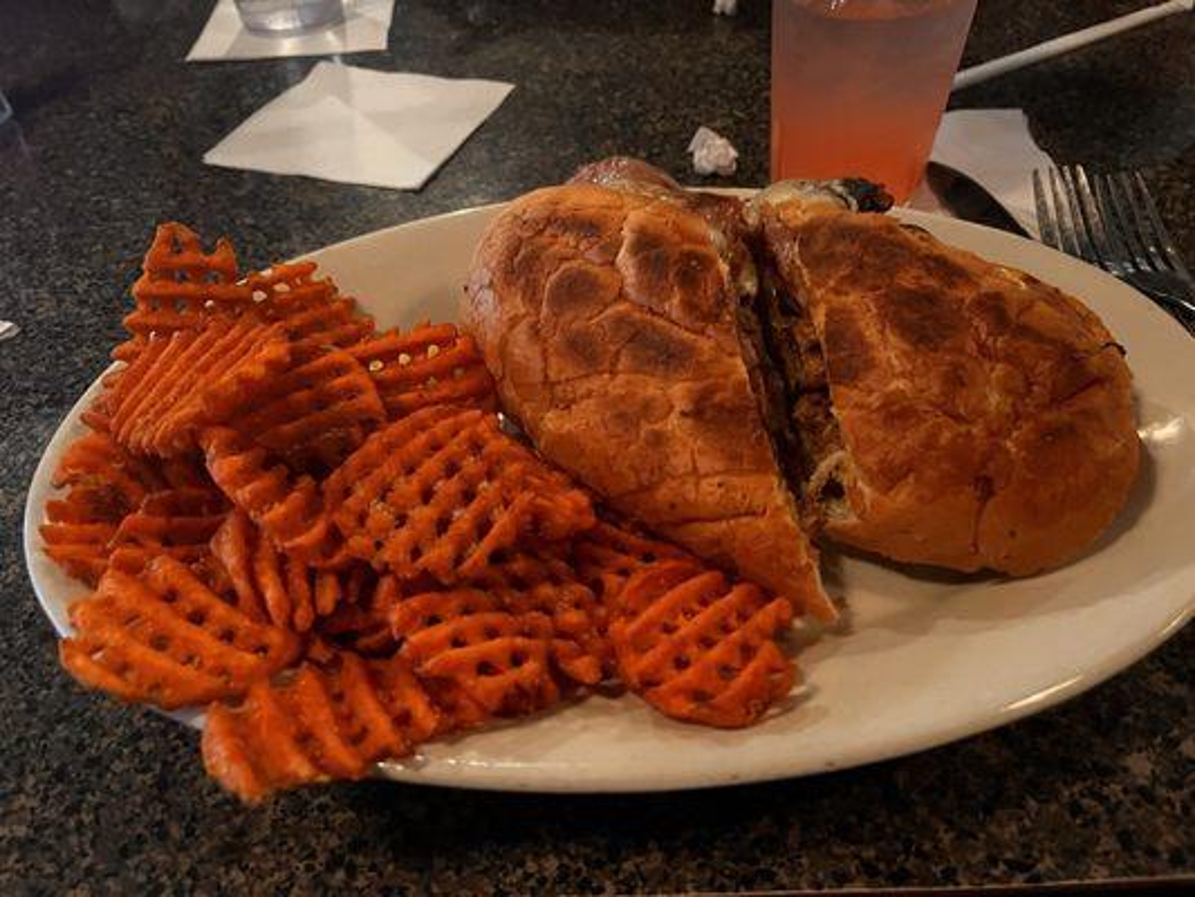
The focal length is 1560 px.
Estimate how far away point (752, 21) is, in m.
0.727
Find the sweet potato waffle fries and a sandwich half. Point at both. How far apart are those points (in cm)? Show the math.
Sweet potato waffle fries: pixel (359, 541), depth ≈ 34.4 cm
Sandwich half: pixel (646, 362), depth ≈ 37.1 cm
Offset across the image ≈ 7.6 cm
Depth offset = 37.1 - 34.4 = 2.7 cm
Total distance = sqrt(offset across the image^2 + depth offset^2) = sqrt(7.6^2 + 2.7^2) = 8.1 cm
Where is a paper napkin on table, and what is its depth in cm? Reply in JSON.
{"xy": [362, 126], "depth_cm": 63.3}
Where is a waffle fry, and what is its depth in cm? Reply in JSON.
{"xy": [447, 496], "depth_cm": 35.0}
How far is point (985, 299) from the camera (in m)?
0.370
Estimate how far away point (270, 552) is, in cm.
34.9
